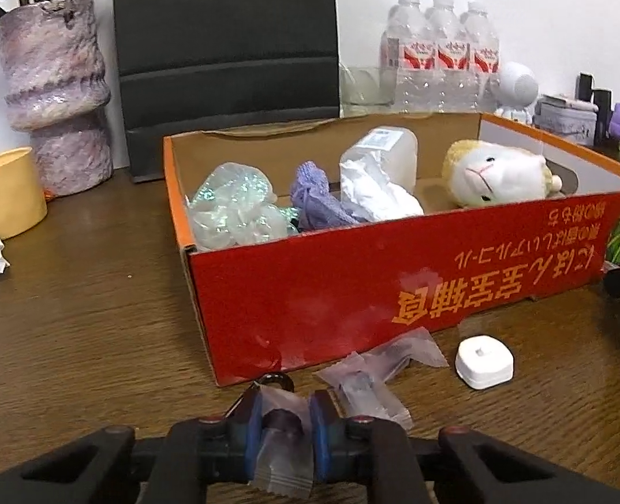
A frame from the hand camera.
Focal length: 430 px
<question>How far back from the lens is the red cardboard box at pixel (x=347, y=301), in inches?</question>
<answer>I'd estimate 7.3 in.</answer>
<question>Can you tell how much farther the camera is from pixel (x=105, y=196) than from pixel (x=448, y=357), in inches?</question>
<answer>9.4 in farther.</answer>
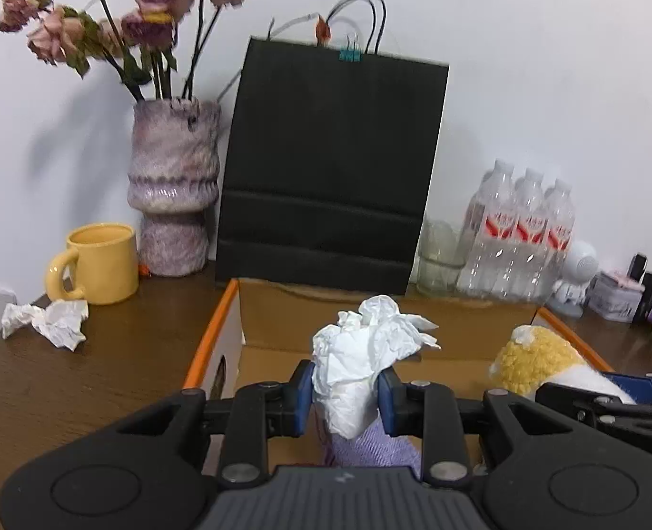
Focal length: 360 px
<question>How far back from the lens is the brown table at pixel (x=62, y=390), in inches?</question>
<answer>I'd estimate 9.0 in.</answer>
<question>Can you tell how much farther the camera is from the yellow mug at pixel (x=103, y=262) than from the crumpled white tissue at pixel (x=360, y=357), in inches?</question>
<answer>8.8 in farther.</answer>
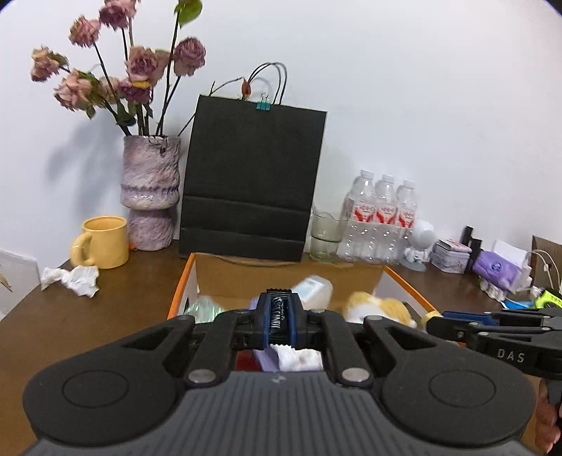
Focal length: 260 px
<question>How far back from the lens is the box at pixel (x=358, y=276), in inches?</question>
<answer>I'd estimate 17.0 in.</answer>
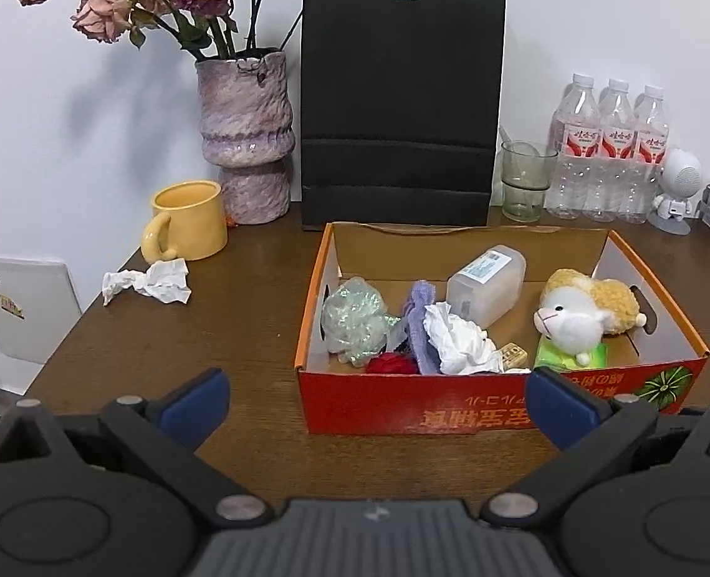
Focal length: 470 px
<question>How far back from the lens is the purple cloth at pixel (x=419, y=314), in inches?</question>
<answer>I'd estimate 15.9 in.</answer>
